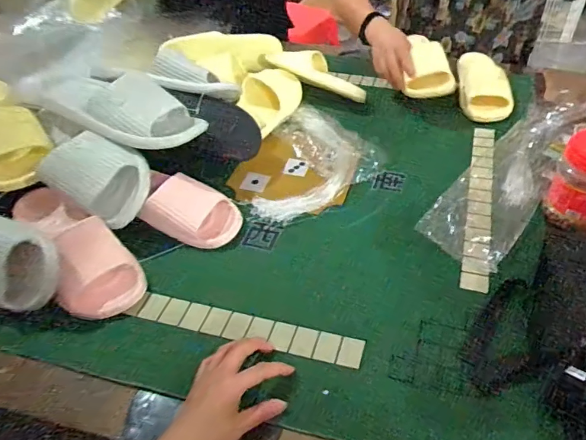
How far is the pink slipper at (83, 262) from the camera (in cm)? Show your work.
Edge pixels: (44, 187), (111, 316)
Real size parallel to the image plane ≈ 20.2 cm
Size in pixels = sqrt((111 - 44)^2 + (316 - 187)^2) = 145 px
Focal length ≈ 440 px
Depth = focal length * real size / size in pixels = 440 * 20.2 / 145 = 61.3 cm
